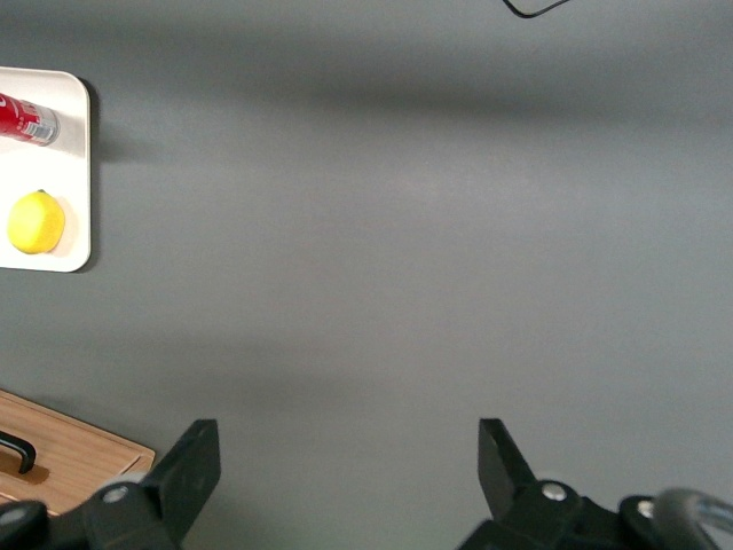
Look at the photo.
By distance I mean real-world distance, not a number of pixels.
The estimated distance from the point at x=305, y=513 to the point at x=452, y=228 is 0.453 m.
By my estimate, the point at x=401, y=225 is 0.599 m from the camera.
The distance from the camera to the point at x=262, y=180 comes out to 0.586 m.
The distance between the lens and the point at x=305, y=513 is 0.650 m.
The point at x=375, y=430 lies at roughly 0.633 m from the camera.
